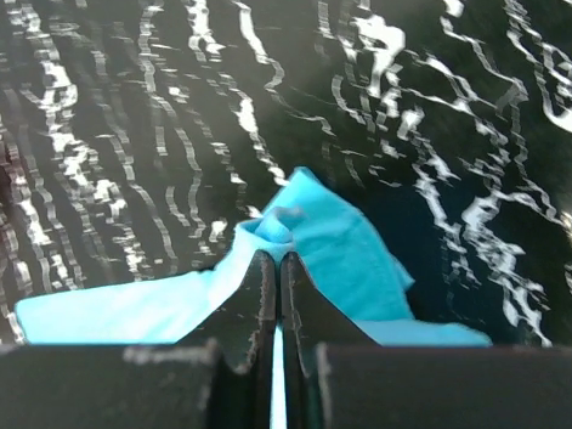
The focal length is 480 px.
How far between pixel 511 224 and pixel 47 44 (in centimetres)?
49.7

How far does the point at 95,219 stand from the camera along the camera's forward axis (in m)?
0.502

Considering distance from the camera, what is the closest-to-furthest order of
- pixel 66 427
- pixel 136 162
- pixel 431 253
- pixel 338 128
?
1. pixel 66 427
2. pixel 431 253
3. pixel 338 128
4. pixel 136 162

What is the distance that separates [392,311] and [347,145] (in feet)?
0.407

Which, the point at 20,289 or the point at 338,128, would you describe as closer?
the point at 338,128

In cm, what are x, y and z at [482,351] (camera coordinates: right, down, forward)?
(1.4, 1.0, 3.5)

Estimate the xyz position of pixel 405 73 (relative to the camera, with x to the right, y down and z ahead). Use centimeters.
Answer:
(8.3, -9.8, 32.8)

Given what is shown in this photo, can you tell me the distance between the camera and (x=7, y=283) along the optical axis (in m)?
0.595

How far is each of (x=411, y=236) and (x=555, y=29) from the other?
158 millimetres

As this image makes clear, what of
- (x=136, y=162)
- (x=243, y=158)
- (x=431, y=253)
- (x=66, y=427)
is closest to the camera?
(x=66, y=427)

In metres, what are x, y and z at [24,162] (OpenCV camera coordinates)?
(-0.307, -0.061, 0.553)

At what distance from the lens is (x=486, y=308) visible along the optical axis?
319mm

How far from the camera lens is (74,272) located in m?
0.528

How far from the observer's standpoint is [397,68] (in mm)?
331

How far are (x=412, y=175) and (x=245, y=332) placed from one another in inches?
10.68

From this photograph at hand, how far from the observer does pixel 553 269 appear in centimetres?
29.7

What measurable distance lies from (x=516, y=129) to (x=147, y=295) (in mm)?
359

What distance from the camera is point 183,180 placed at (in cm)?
43.6

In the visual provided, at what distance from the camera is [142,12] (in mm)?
441

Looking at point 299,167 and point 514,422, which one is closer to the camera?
point 514,422

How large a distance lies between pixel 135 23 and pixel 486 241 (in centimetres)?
36.6

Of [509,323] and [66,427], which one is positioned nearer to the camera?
[66,427]

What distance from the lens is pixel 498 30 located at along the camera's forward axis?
0.297 metres
